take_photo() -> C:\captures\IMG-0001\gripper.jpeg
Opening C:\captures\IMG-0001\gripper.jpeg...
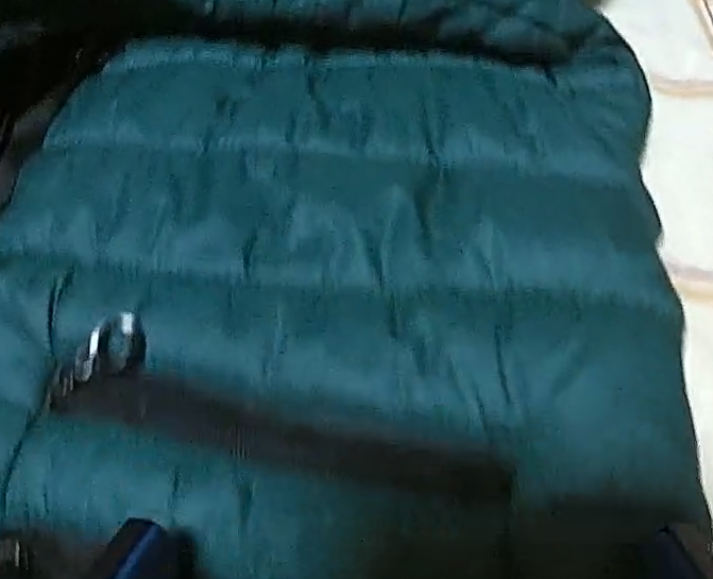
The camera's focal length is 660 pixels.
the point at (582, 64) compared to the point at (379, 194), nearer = point at (379, 194)
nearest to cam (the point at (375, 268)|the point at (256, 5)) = point at (375, 268)
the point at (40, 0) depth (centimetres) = 22.0
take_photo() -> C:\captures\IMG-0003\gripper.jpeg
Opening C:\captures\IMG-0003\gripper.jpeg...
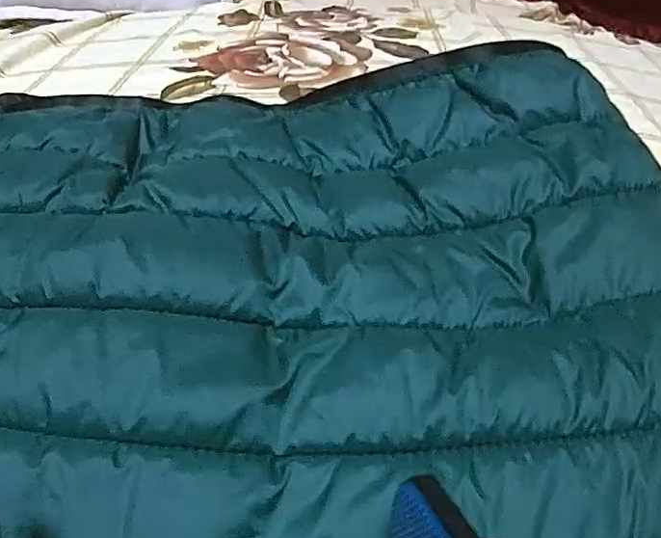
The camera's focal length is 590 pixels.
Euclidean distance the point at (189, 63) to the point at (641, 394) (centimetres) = 54.4
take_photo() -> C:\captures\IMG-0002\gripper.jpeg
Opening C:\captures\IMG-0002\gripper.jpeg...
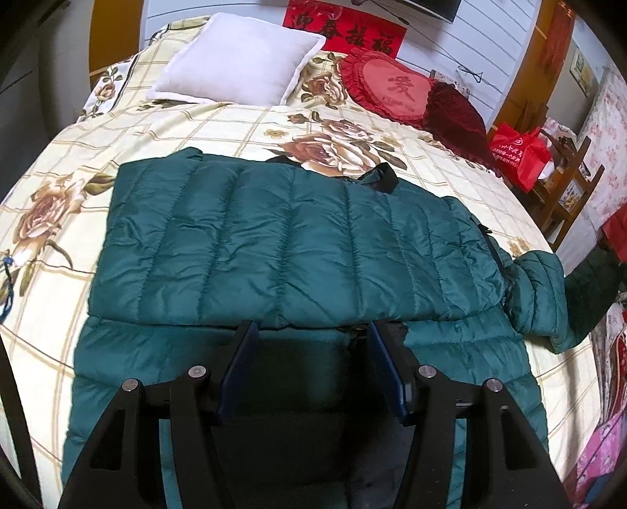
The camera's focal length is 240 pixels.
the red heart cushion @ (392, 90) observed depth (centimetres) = 72.8
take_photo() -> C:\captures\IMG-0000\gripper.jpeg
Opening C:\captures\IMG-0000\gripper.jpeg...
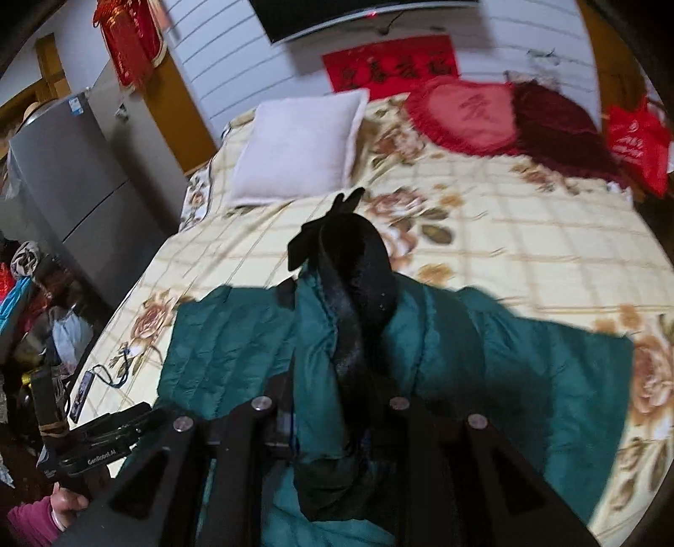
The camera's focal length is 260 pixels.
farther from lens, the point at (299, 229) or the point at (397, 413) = point at (299, 229)
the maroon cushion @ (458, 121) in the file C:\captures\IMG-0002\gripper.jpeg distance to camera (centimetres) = 80.9
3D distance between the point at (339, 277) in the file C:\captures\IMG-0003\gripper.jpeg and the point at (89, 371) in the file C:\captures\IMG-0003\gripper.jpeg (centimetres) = 8.2
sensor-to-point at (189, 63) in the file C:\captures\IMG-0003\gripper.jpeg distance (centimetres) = 57.9
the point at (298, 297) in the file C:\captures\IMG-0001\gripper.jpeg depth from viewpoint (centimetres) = 15.3
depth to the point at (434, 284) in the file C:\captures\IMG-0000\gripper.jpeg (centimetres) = 33.0
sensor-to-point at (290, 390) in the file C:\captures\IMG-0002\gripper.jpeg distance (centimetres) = 13.2
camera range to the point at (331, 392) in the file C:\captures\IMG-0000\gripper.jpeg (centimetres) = 7.8
